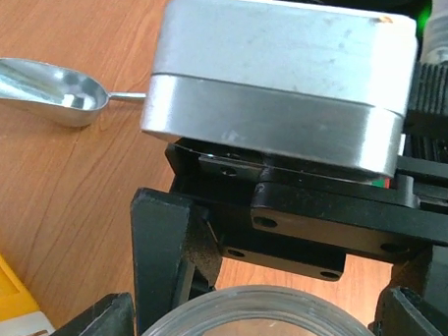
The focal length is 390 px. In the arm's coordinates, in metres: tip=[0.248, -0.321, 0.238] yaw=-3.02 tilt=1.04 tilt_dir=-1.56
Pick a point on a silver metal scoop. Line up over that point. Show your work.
Silver metal scoop: at (66, 96)
Going straight down, the gripper lands at: (258, 316)
Error right in the image ≈ -0.152 m
Error up in the image ≈ 0.249 m
Image right, in the arm's axes = (cos(yaw), sin(yaw)) = (cos(-3.02), sin(-3.02)) = (-0.993, -0.121)
Image up, in the arm's axes = (-sin(yaw), cos(yaw)) = (0.121, -0.993)
Move = error right · image right + error up · image up = -0.152 · (-0.993, -0.121) + 0.249 · (0.121, -0.993) = (0.181, -0.229) m
Target = tip + move = (0.248, -0.321) + (0.181, -0.229) = (0.429, -0.550) m
Distance to move = √(0.181² + (-0.229)²) = 0.292 m
Lined up before moving (within 0.02 m)? 0.292 ≥ 0.02, so no
